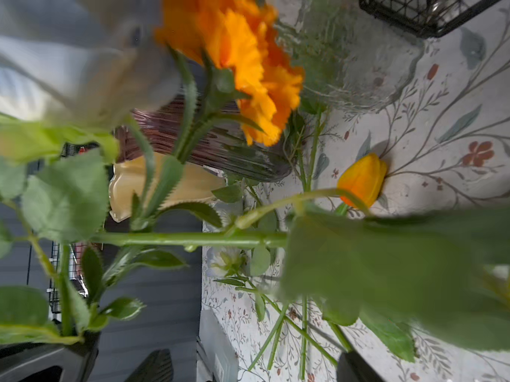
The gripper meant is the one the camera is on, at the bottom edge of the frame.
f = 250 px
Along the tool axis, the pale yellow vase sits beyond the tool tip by 0.382 m.
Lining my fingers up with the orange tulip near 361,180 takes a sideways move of 0.088 m right.
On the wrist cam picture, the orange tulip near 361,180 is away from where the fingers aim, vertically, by 0.020 m up.
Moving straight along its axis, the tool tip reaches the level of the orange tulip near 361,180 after 0.145 m.
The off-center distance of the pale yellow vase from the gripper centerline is 0.112 m left.
